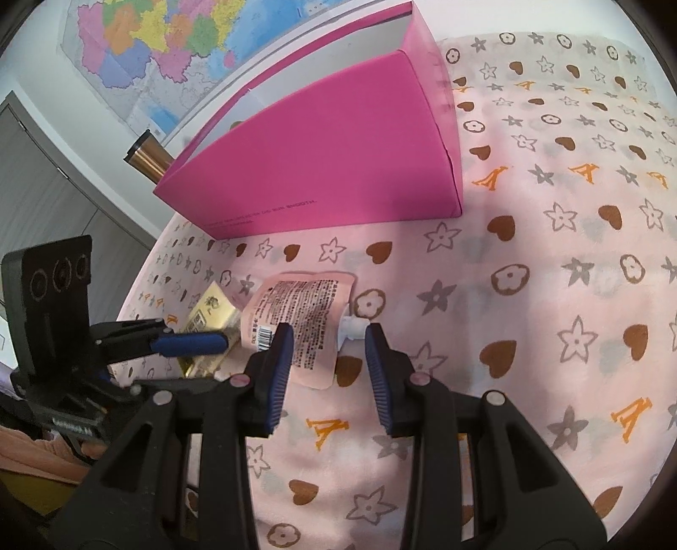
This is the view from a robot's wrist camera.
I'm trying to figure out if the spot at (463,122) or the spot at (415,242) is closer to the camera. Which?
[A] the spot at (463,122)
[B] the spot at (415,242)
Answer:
B
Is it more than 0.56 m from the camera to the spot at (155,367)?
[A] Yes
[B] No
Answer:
B
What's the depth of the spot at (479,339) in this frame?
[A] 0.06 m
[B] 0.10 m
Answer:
B
